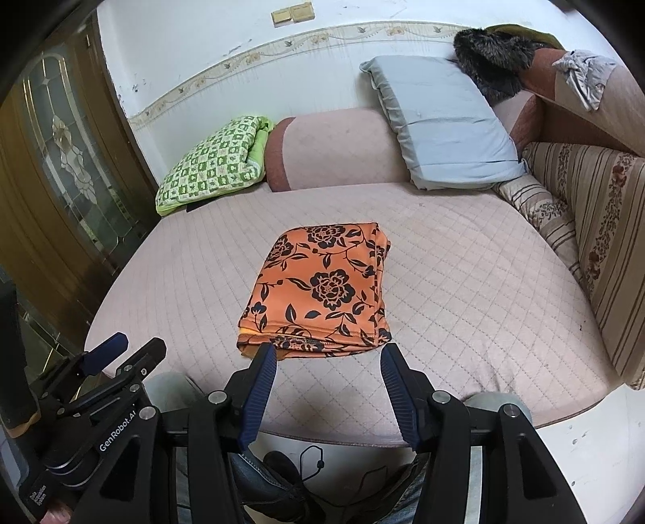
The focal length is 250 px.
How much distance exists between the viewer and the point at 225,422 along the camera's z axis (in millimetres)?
71

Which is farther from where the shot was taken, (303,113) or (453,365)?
(303,113)

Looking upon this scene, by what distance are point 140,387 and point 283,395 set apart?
0.27 metres

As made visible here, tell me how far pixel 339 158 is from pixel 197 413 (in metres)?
0.79

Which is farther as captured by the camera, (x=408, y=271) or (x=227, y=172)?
(x=227, y=172)

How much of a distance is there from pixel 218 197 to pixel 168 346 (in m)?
0.62

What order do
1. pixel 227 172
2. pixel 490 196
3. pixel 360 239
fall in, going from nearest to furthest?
1. pixel 360 239
2. pixel 490 196
3. pixel 227 172

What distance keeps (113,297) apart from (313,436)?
30.51 inches

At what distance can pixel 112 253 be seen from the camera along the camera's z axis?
0.92m

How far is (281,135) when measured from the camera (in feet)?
2.49

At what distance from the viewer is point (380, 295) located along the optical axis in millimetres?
398

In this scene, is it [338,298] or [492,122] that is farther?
[492,122]

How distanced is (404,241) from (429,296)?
159 mm

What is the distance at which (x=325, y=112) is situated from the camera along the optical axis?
2.530ft

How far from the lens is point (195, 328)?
448 millimetres

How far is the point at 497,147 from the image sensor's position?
1.640 ft

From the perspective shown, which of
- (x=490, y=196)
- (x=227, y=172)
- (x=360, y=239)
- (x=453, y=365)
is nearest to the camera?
(x=453, y=365)

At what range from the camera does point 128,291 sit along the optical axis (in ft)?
1.99

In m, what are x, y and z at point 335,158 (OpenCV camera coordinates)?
(0.034, -0.397, 0.715)

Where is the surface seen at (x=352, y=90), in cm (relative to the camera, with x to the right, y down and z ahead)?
(11.2, -76.0, 75.4)

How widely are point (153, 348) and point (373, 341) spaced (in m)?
0.28

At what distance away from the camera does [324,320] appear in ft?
1.22

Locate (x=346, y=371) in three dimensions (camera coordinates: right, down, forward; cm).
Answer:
(3.3, 12.9, 35.1)
